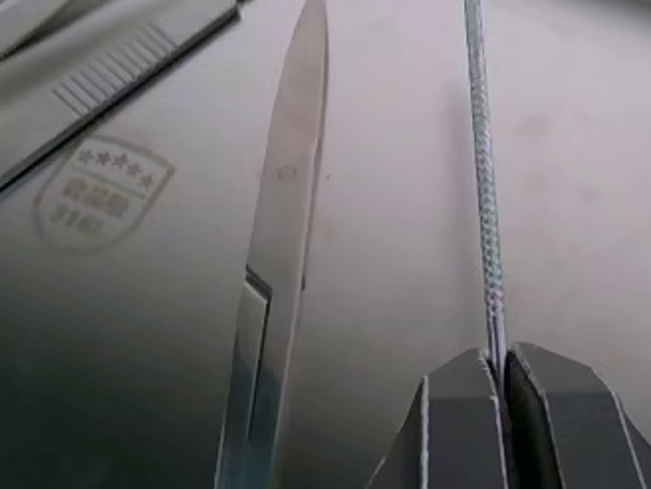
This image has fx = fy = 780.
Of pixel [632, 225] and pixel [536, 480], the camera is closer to pixel [536, 480].
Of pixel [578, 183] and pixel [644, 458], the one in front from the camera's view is pixel [644, 458].
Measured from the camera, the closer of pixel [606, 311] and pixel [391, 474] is pixel [391, 474].
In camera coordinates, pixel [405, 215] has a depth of 13 cm.
